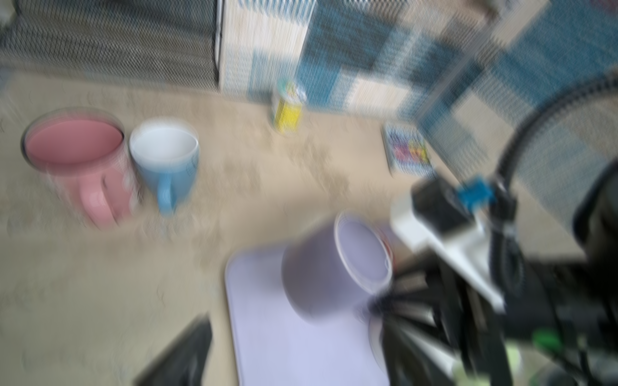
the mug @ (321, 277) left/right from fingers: right 2.4 centimeters
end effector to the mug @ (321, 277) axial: 7.9 centimeters
